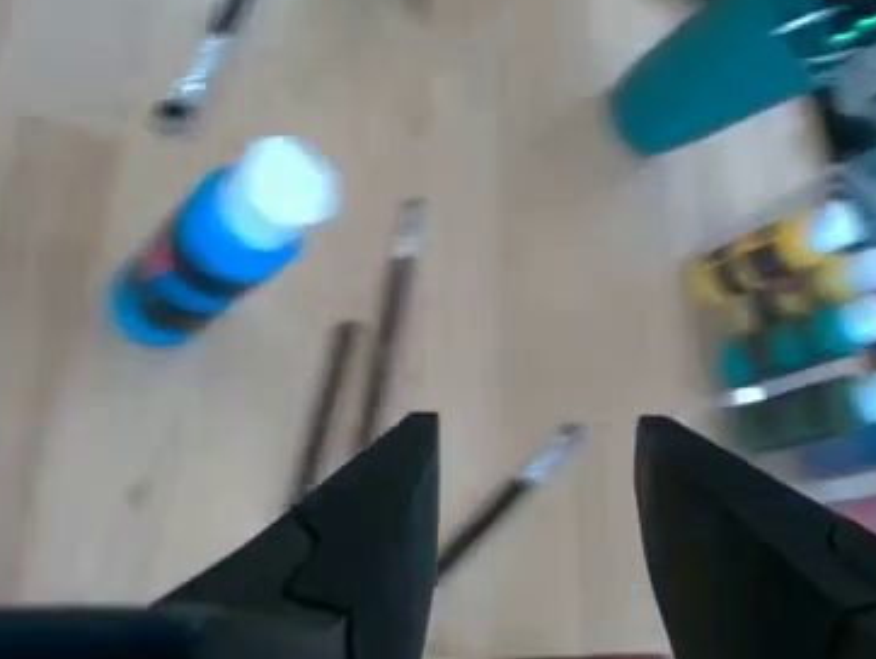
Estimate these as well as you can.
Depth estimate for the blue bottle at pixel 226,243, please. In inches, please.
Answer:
8.7 inches
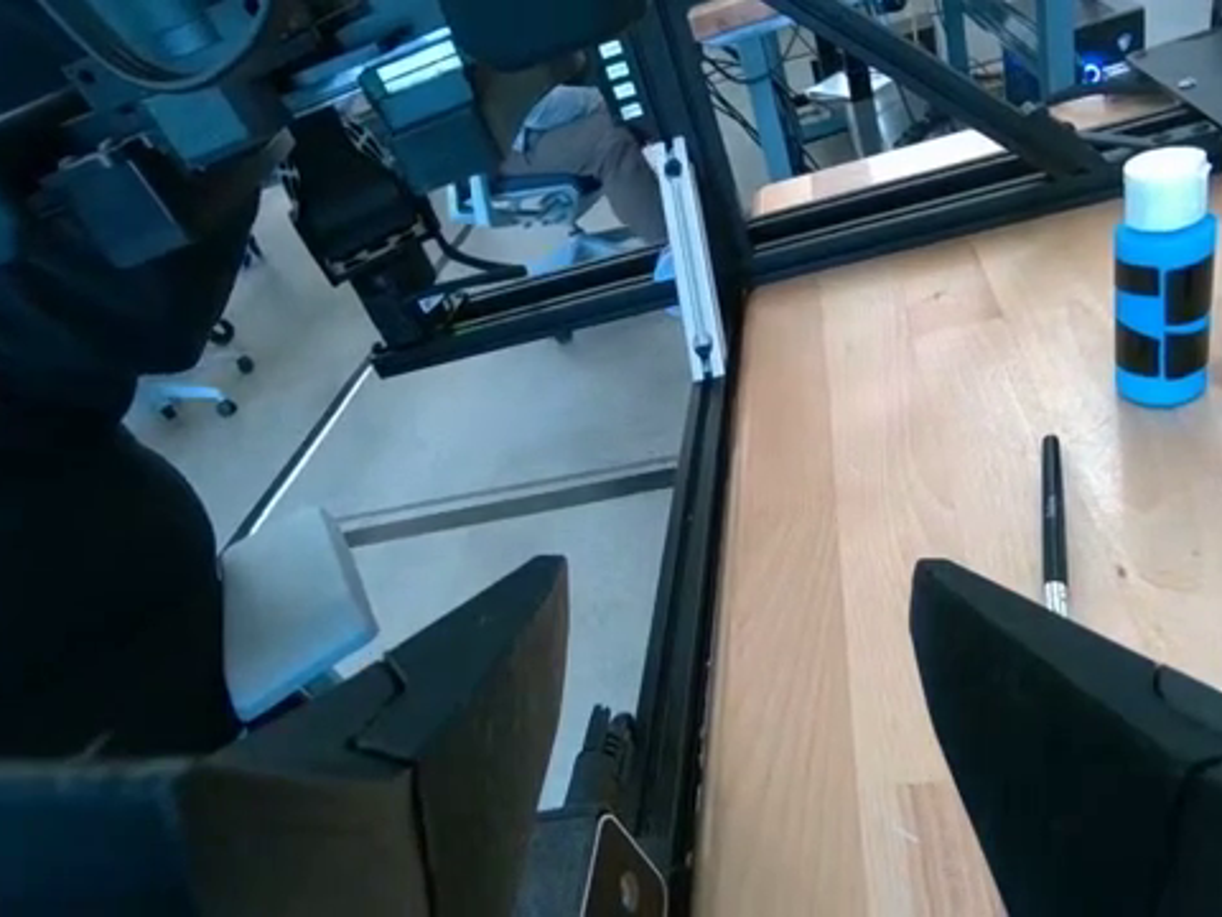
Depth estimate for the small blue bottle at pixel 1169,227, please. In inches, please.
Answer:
11.8 inches
